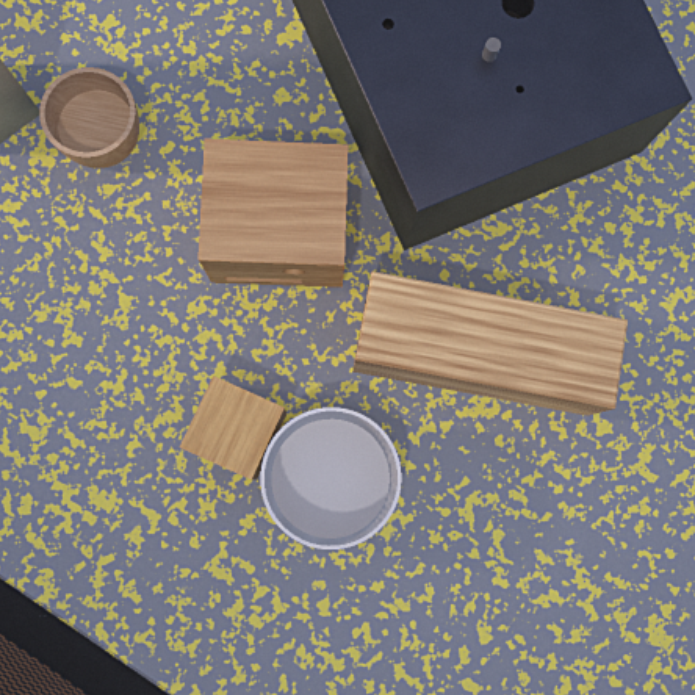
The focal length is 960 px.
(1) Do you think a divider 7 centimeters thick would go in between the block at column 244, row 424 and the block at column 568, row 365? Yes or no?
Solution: No
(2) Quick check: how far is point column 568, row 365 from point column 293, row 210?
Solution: About 15 centimeters
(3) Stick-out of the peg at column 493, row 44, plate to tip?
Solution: About 1 centimeter
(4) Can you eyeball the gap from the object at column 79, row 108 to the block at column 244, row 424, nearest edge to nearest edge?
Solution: About 13 centimeters
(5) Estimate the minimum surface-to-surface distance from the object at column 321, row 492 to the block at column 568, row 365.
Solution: About 2 centimeters
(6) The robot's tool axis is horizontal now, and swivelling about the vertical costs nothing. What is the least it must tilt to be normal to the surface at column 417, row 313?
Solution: About 90 deg
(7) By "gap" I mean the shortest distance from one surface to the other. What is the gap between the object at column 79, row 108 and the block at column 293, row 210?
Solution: About 4 centimeters
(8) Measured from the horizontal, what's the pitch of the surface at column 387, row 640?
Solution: About 0 deg
